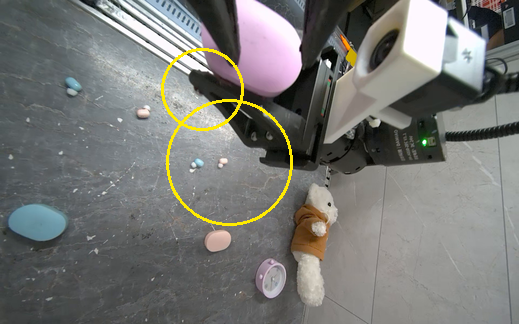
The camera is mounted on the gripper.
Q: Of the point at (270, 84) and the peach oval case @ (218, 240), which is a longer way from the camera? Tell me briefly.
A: The peach oval case @ (218, 240), I'd say.
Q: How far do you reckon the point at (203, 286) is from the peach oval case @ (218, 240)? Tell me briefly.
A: Looks like 4.1 inches.
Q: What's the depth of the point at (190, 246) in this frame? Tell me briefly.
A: Estimated at 16.2 inches.
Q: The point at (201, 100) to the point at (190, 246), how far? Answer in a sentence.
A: I get 12.7 inches.
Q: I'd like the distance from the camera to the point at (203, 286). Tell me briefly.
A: 16.6 inches or so.
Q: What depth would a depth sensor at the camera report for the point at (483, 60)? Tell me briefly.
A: Roughly 3.1 inches from the viewpoint.
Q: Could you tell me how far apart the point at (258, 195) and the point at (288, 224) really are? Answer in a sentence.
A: It comes to 5.8 inches.
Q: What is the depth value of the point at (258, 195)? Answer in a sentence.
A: Its depth is about 20.7 inches.
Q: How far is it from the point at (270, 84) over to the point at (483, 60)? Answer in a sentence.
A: I'd say 3.8 inches.
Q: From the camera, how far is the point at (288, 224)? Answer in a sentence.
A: It's roughly 23.0 inches from the lens.
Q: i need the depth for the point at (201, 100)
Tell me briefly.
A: Around 17.5 inches.
